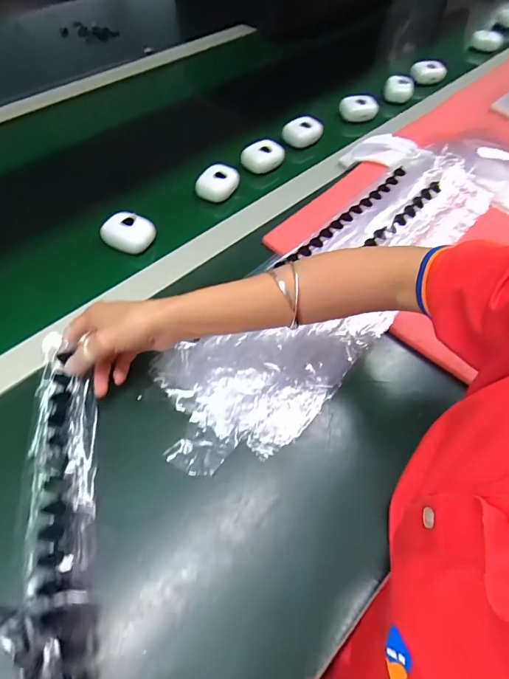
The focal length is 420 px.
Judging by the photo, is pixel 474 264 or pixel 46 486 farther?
pixel 46 486

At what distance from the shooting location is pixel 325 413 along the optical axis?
15.93 inches

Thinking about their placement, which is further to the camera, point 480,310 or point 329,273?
point 329,273

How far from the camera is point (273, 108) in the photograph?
3.295 ft

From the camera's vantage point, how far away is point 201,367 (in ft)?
1.365

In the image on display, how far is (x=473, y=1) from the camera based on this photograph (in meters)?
1.730

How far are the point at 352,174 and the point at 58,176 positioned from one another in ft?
1.555

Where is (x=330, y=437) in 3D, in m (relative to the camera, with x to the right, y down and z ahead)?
(0.072, 0.093, 0.394)

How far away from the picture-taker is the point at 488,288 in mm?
281

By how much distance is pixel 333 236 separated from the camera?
1.683 feet

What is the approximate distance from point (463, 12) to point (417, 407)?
2056 millimetres

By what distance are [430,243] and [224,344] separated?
1.003 ft

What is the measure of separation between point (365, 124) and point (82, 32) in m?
0.571

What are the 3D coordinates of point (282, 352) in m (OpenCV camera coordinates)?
(0.030, 0.013, 0.432)

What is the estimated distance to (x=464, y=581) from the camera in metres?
0.210

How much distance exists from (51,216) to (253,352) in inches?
18.31

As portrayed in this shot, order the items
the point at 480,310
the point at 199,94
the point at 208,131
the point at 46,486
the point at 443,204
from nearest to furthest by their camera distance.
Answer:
1. the point at 480,310
2. the point at 46,486
3. the point at 443,204
4. the point at 199,94
5. the point at 208,131

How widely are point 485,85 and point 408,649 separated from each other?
0.928m

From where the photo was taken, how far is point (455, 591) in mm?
210

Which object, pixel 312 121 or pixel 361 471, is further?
pixel 312 121

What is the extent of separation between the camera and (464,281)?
0.292 m

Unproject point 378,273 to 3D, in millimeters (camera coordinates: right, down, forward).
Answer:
(105, -56, 349)

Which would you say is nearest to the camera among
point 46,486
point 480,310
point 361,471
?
point 480,310
